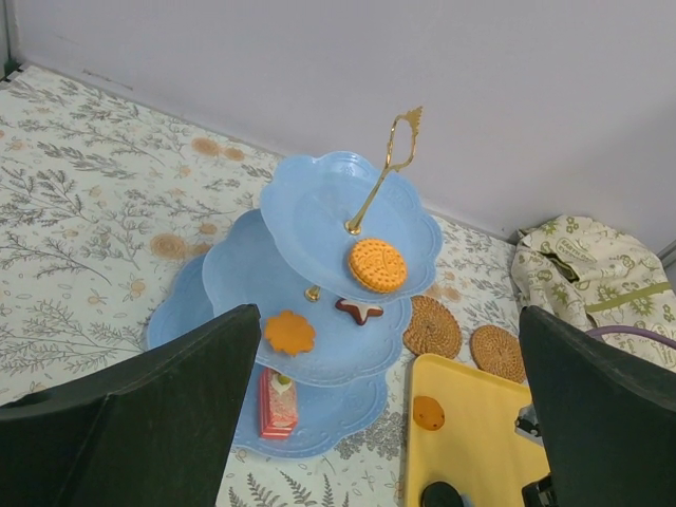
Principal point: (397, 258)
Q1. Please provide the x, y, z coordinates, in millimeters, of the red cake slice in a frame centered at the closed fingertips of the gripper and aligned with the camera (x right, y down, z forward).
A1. (-109, 116, 271)

